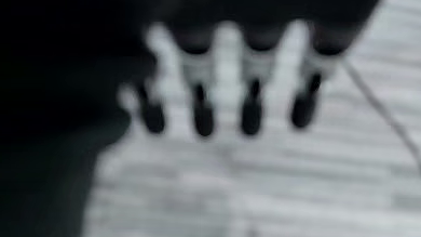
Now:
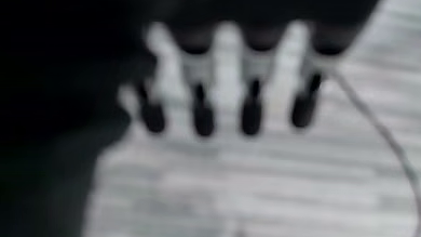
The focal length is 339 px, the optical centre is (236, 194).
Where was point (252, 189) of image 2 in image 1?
[265, 188]
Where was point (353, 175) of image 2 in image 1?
[367, 175]
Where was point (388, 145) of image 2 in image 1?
[403, 144]
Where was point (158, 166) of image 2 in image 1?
[172, 164]
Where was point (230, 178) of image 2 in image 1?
[243, 176]
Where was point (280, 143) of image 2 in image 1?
[293, 142]
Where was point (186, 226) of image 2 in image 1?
[200, 224]
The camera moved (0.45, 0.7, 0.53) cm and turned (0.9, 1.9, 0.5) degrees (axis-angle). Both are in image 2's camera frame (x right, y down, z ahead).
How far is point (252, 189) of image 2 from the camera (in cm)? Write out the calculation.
Match in image 1: (265, 188)
Lens distortion: small
Corrected for the turn = (265, 188) rotated by (-0.9, -1.9, -0.5) degrees = (254, 193)
Parallax in y = 193 − 189 = 4 px, too small to triangulate
Estimated depth ≈ 67.5 cm
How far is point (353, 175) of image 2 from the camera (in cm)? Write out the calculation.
Match in image 1: (367, 175)
Lens distortion: small
Corrected for the turn = (367, 175) rotated by (-0.9, -1.9, -0.5) degrees = (354, 179)
Parallax in y = 179 − 175 = 4 px, too small to triangulate
Estimated depth ≈ 71.6 cm
